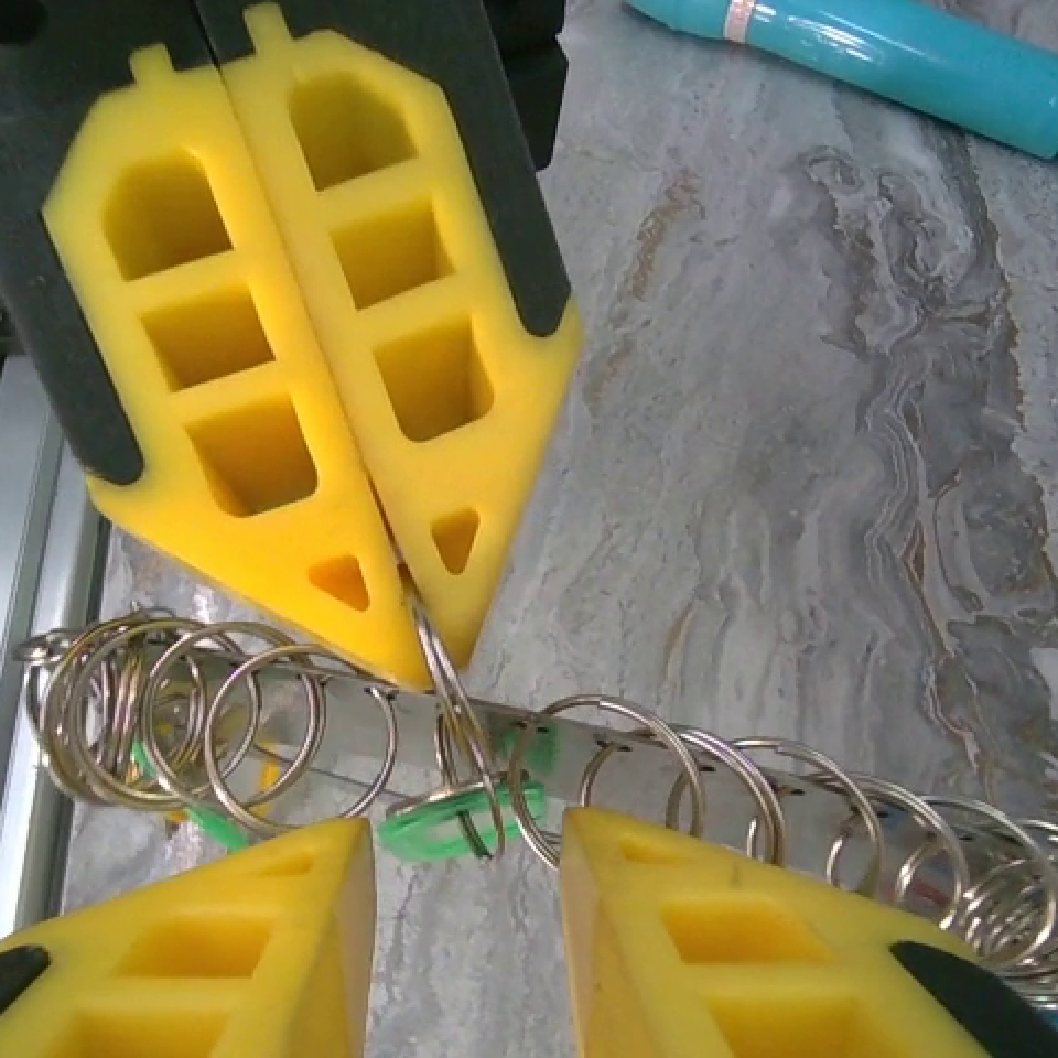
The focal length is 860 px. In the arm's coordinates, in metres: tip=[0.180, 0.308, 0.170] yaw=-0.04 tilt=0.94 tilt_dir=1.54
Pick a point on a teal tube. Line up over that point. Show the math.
Teal tube: pixel (909, 54)
Spot straight below the gripper: (480, 936)
Error right in the image ≈ 0.177 m
Error up in the image ≈ 0.305 m
Image right, in the arm's axes = (cos(yaw), sin(yaw)) = (cos(-0.04), sin(-0.04)) = (0.999, -0.040)
Image up, in the arm's axes = (-sin(yaw), cos(yaw)) = (0.040, 0.999)
Move = error right × image right + error up × image up = 0.177 × (0.999, -0.040) + 0.305 × (0.040, 0.999) = (0.189, 0.298) m
Target = tip + move = (0.180, 0.308) + (0.189, 0.298) = (0.369, 0.606) m
Length of the move = √(0.189² + 0.298²) = 0.353 m
Lined up already (within 0.02 m)? 0.353 ≥ 0.02, so no
